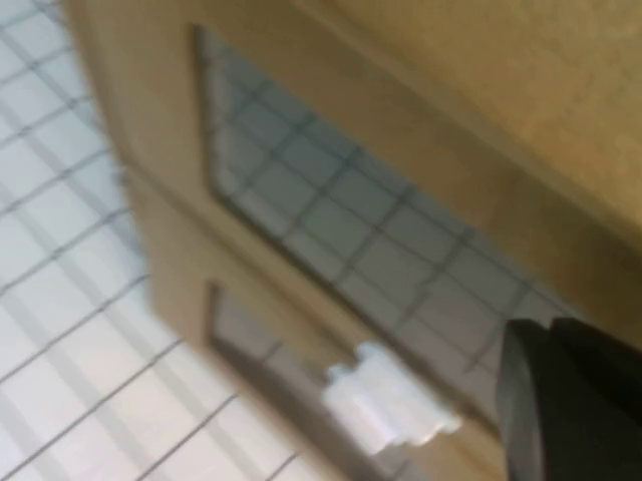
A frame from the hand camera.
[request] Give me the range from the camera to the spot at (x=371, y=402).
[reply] The range from the camera to the spot at (x=371, y=402) is 21 centimetres.
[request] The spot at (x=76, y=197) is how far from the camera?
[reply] The distance from the camera to the spot at (x=76, y=197) is 43 centimetres.
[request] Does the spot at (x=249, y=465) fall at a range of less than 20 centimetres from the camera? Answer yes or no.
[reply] No.
